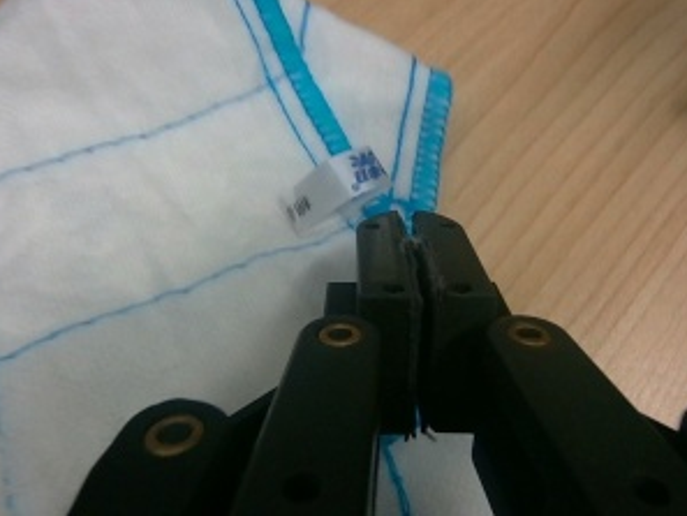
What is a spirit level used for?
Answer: A spirit level is used to check whether a surface is perfectly horizontal or vertical.
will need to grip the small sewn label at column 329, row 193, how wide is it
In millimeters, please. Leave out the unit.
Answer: 15
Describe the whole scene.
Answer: A white cloth with blue stitched lines and a blue edge lies on a light wooden surface. A black gripper reaches in from the bottom with its jaws close together near a corner of the cloth, where a small white tag sticks out.
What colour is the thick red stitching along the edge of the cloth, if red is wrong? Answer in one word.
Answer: Blue
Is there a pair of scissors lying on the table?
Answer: No, there are no scissors in view.
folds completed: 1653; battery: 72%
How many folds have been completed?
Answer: 1653 folds
